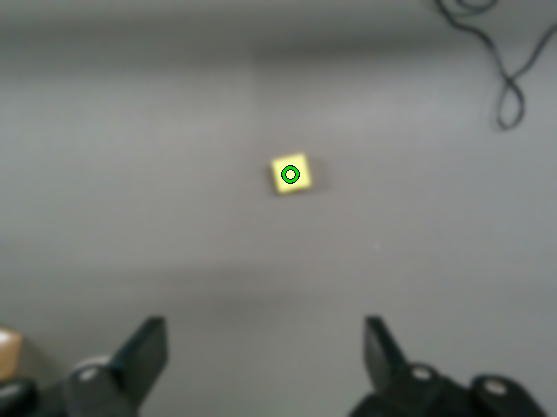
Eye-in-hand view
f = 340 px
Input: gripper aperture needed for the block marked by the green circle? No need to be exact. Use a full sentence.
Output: The real-world width of the block marked by the green circle is close to 55 mm.
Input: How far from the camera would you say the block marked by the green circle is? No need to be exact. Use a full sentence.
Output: In camera coordinates, the block marked by the green circle has a depth of 516 mm.
